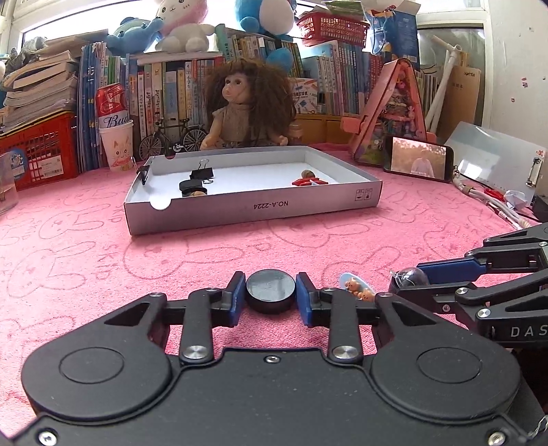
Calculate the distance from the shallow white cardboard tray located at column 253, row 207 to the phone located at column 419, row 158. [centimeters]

40.2 cm.

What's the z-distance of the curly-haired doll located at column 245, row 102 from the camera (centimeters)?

48.3 cm.

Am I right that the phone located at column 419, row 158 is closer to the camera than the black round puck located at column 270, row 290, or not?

No.

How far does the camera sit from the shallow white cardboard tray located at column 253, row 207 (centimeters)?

25.9 cm.

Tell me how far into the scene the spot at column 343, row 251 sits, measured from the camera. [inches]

8.9 in.

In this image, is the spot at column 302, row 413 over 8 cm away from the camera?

No.

